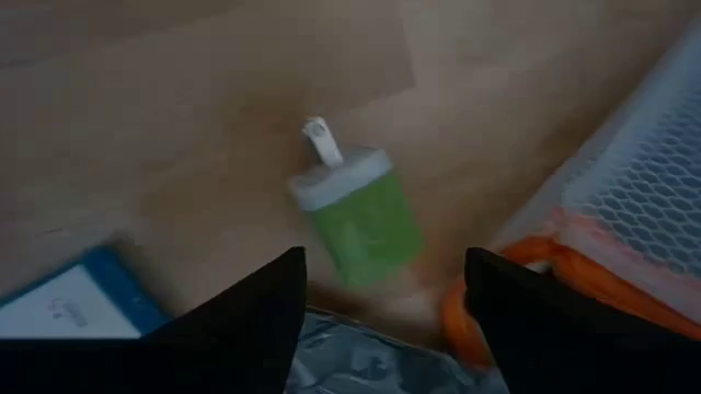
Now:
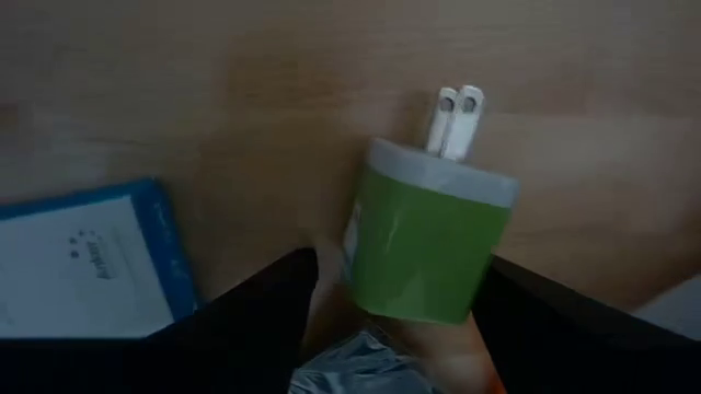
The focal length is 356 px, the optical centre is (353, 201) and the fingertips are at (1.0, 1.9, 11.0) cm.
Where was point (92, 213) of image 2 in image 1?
[57, 286]
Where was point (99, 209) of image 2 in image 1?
[61, 282]
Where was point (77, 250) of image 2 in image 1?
[58, 312]
